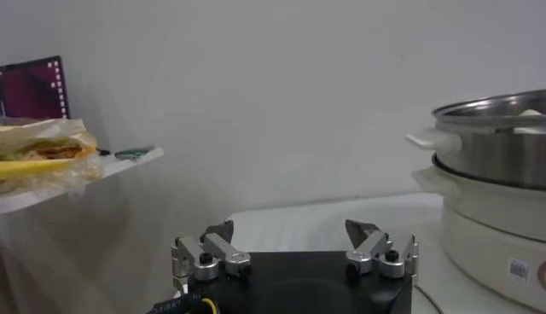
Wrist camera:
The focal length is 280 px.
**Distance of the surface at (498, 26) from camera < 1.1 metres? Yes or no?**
yes

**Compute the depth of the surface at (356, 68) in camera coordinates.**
0.647 metres, roughly.

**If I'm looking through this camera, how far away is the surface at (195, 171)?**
Maybe 0.765 metres.

